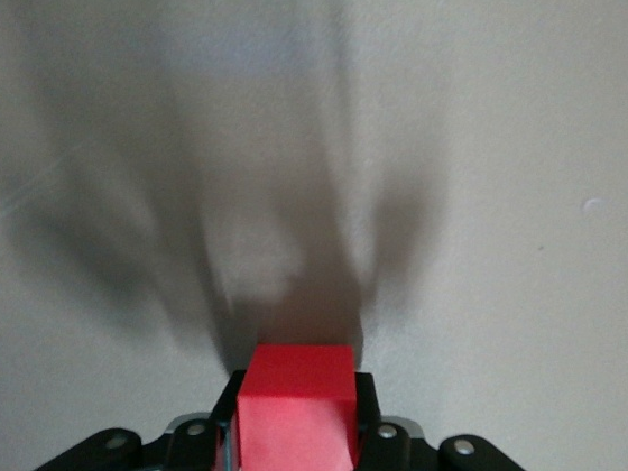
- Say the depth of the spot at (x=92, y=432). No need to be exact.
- ~7 in
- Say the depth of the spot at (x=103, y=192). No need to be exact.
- ~6 in
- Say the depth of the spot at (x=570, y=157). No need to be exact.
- ~6 in
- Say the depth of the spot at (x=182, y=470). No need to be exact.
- ~4 in
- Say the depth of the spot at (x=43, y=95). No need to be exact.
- ~5 in
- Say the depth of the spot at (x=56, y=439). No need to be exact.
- ~7 in
